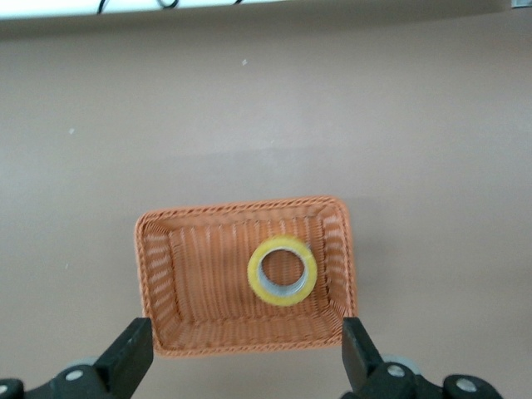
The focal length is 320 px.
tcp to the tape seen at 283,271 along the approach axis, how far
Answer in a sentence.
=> Along the tool axis, the tape seen at 283,271 sits beyond the tool tip by 400 mm.
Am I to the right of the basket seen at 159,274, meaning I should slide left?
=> yes
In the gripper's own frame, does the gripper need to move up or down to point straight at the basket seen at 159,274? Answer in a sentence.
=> To aim directly at the basket seen at 159,274, the end effector must shift, in its own frame, down.
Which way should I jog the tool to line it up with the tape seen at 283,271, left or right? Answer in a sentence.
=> With respect to the fingers, the tape seen at 283,271 is located on the right.
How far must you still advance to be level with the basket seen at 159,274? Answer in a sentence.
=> Along the tool axis, the basket seen at 159,274 sits beyond the tool tip by 372 mm.
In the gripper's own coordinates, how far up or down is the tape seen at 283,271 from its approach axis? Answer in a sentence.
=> In the end effector's frame, the vertical correction needed to align with the tape seen at 283,271 is 94 mm down.
